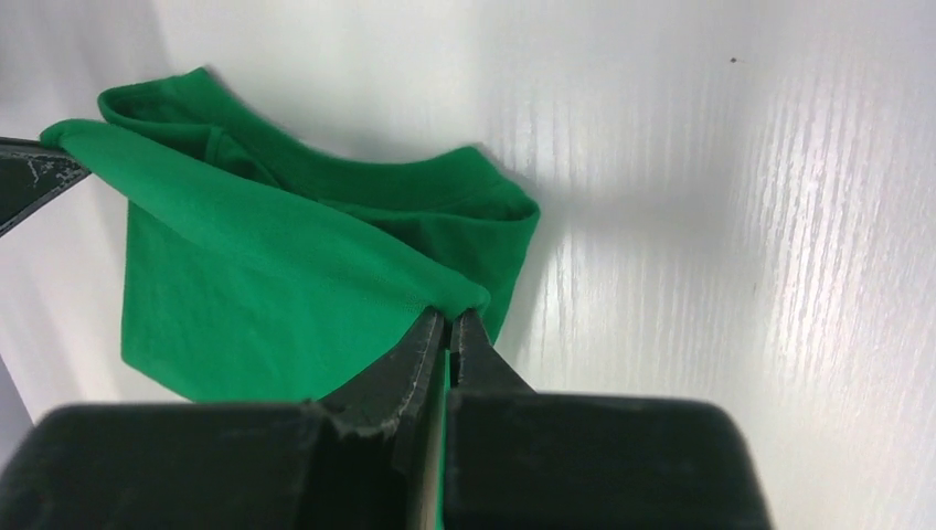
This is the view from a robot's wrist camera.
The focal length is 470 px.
How far must I translate sideways so my jaws align with the green cloth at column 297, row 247 in cm? Format: JSON Count right as positive.
Answer: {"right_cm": -5.6}
Distance the end effector must still advance to draw even with the green cloth in cm? Format: JSON
Answer: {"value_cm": 3.6}
